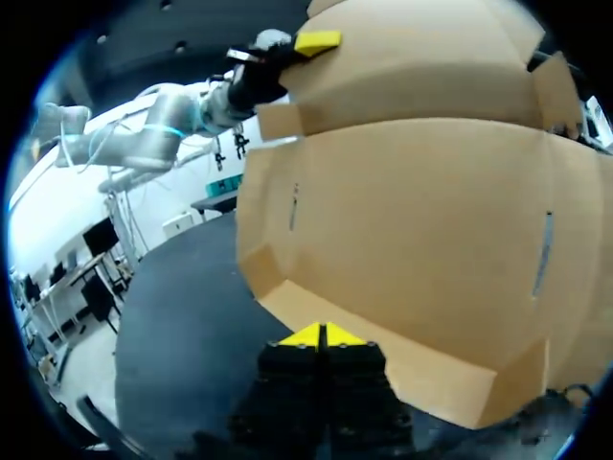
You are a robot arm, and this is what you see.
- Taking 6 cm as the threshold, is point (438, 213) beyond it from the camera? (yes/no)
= Yes
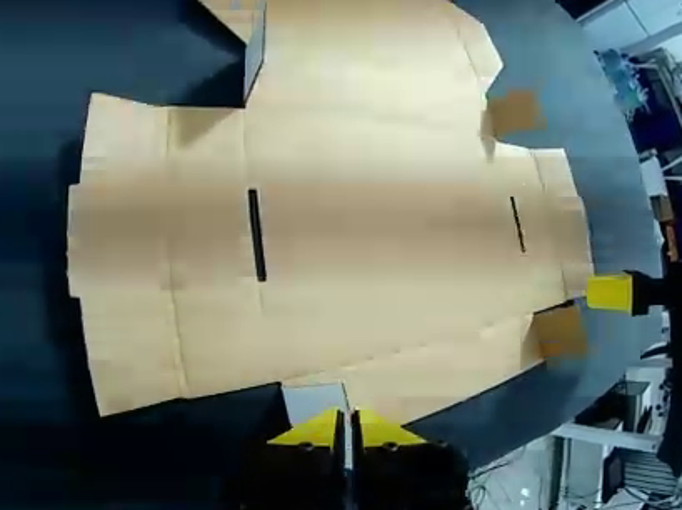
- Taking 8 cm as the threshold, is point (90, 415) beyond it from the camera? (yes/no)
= Yes
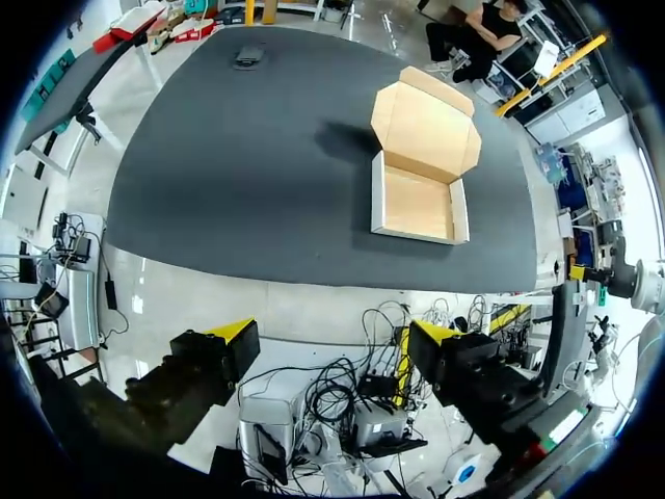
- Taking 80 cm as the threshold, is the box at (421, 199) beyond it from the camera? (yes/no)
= No
